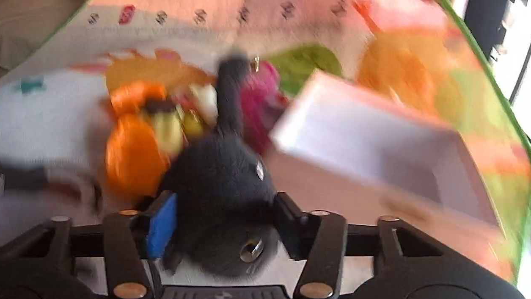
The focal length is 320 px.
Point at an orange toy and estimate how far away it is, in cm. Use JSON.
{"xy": [135, 161], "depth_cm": 22.9}
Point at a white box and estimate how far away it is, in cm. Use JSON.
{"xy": [353, 153], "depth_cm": 33.5}
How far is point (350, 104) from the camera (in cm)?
34.2
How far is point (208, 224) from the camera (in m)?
0.121
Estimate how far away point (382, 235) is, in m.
0.076
